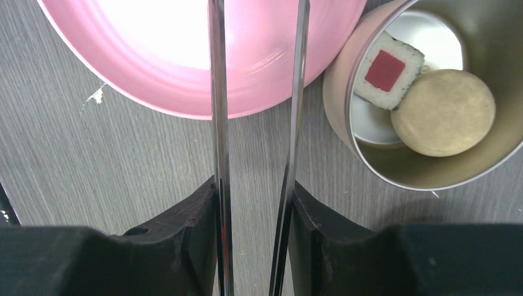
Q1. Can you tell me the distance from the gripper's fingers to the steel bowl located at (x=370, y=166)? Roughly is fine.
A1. 7 cm away.

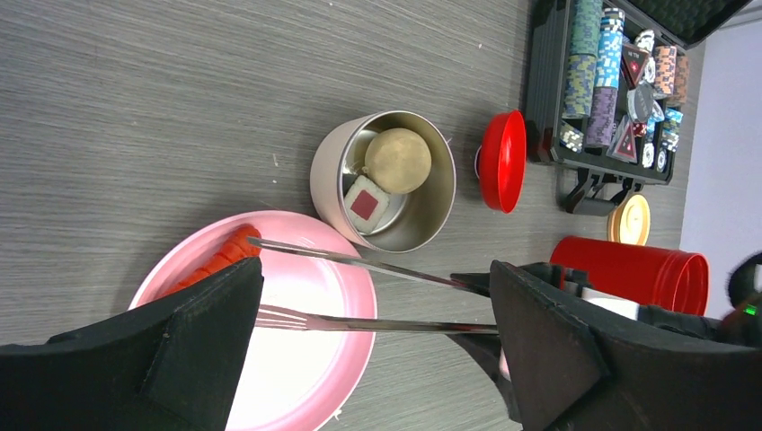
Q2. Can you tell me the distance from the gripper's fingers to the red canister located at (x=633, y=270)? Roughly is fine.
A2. 44 cm away.

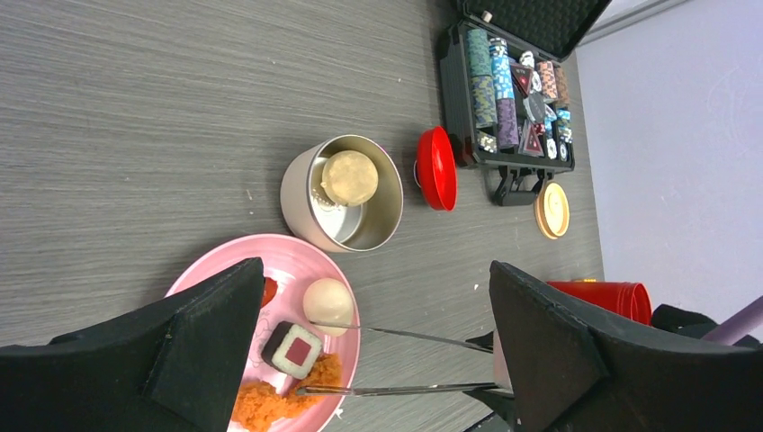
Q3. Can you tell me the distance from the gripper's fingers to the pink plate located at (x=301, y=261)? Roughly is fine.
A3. 25 cm away.

